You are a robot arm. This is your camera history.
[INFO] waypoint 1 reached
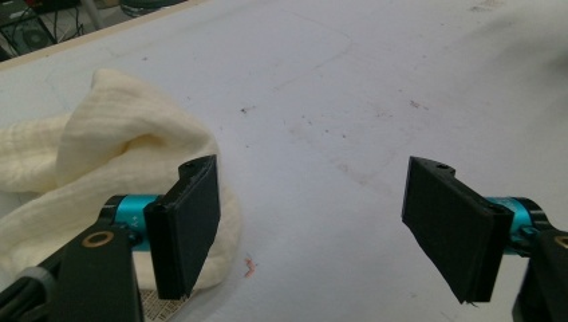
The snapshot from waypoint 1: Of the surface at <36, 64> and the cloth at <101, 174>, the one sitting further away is the surface at <36, 64>.
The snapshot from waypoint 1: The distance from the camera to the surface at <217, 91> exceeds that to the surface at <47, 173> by 10.8 centimeters.
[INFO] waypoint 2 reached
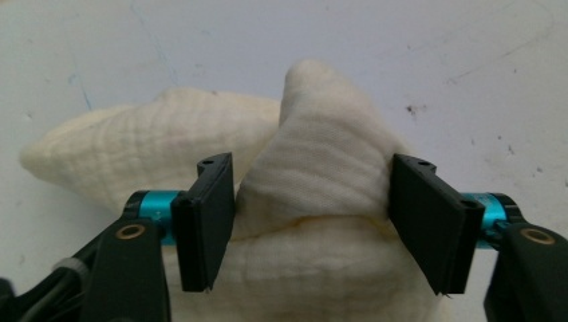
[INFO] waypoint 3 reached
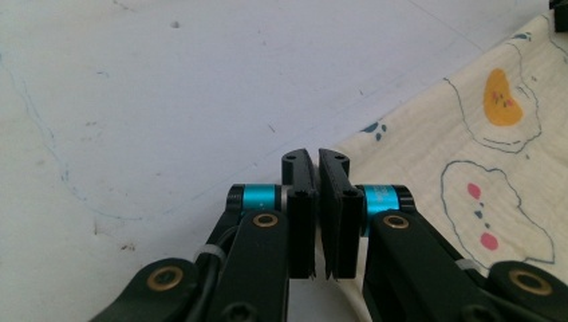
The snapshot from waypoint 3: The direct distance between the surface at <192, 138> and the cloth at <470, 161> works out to 15.3 centimeters.
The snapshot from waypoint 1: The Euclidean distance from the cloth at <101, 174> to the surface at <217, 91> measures 15.0 centimeters.
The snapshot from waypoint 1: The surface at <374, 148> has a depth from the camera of 21.8 centimeters.
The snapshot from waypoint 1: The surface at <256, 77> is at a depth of 28.7 centimeters.
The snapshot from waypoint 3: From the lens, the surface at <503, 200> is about 14.9 centimeters away.
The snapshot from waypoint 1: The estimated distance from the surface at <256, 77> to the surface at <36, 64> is 25.5 centimeters.
